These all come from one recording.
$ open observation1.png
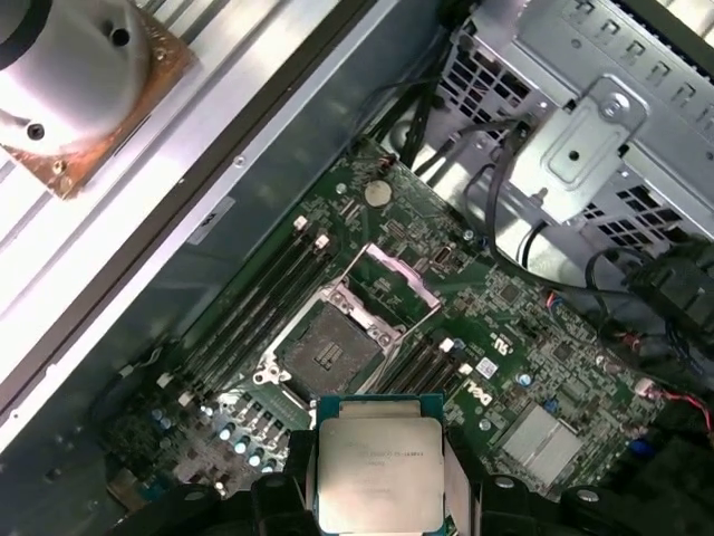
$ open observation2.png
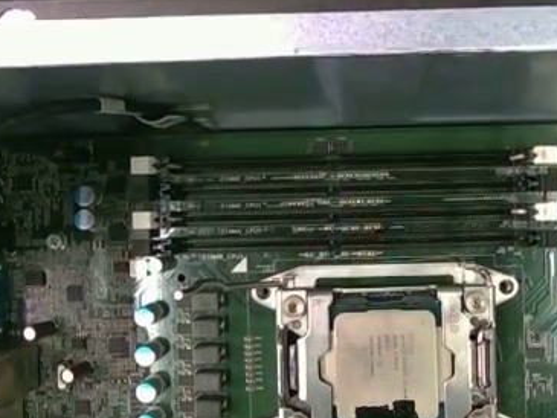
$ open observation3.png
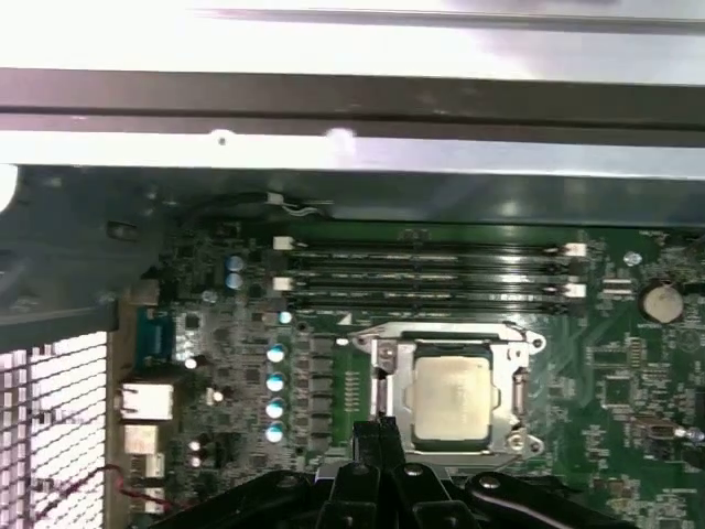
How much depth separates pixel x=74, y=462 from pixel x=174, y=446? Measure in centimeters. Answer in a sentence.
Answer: I'd say 5.3 centimetres.
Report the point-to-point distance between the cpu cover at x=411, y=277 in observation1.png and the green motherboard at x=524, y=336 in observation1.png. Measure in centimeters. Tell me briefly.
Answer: 9.5 centimetres
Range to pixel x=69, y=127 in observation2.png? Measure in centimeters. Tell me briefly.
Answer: 23.1 centimetres from the camera.
